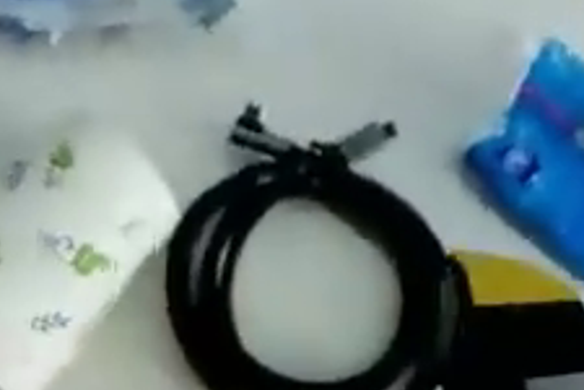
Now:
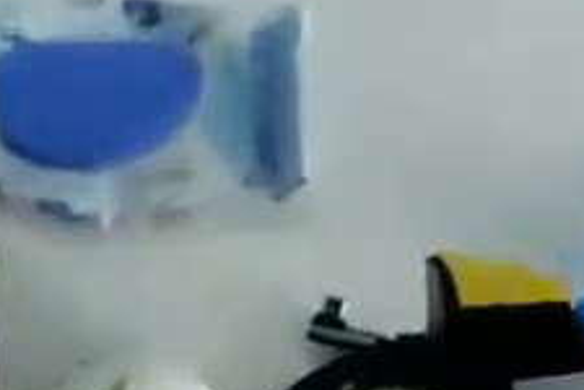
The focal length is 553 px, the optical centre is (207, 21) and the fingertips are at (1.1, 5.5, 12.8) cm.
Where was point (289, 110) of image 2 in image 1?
out of view
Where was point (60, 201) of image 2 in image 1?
[15, 18]
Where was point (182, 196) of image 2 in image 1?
[125, 18]
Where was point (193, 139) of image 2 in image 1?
out of view
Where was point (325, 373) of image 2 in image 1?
[243, 174]
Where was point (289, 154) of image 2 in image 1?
out of view
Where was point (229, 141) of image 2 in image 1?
out of view
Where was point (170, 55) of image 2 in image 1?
out of view
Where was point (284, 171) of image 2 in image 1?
out of view
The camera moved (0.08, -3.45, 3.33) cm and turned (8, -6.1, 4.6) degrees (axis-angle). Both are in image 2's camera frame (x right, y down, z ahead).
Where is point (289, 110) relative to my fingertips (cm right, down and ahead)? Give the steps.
In image 1: out of view, so can't triangulate
Depth ≈ 21.7 cm
Right of the camera = (x − centre x) × depth / focal length = (289 − 207) × 21.7 / 553 = 3.2 cm
Down from the camera = (y − centre y) × depth / focal length = (110 − 21) × 21.7 / 553 = 3.5 cm
Offset = (right, down, depth) − fingertips = (3.2, 3.5, 21.7) − (1.1, 5.5, 12.8) = (2.1, -2.0, 8.9) cm
Between the fingers? no
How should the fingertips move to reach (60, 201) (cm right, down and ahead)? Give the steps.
In image 1: (15, 18)
Lens distortion: too large to triangulate
Depth ≈ 21.1 cm
Right of the camera ≈ -6.0 cm
Down from the camera ≈ 7.3 cm
Offset = (right, down, depth) − fingertips = (-6.0, 7.3, 21.1) − (1.1, 5.5, 12.8) = (-7.1, 1.8, 8.3) cm
Between the fingers? no
